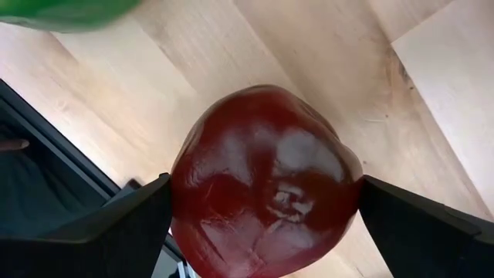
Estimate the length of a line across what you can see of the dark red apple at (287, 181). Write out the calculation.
Real span ≈ 6.6 cm
Endpoints: (172, 181), (355, 181)
Apparent span = 355 − 172 = 183 px
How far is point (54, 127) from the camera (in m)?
0.16
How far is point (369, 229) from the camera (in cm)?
9.6
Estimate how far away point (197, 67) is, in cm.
12.7
